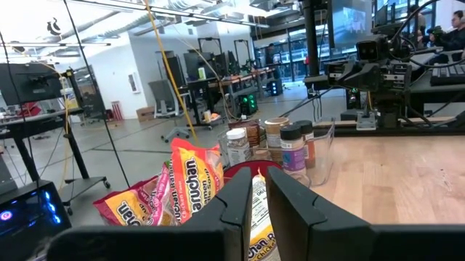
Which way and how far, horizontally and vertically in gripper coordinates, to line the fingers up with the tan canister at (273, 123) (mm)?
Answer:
Right: 79 millimeters, down: 111 millimeters.
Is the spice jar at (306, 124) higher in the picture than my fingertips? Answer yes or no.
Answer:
Yes.
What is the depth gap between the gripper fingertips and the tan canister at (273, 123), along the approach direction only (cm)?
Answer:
42.7 centimeters.
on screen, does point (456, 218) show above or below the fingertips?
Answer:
Below.
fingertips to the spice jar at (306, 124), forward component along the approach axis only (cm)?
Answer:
39.2 centimeters.
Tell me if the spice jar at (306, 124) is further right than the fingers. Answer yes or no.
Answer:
Yes.
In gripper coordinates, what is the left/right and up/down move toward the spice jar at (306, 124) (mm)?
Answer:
Right: 145 millimeters, down: 102 millimeters.
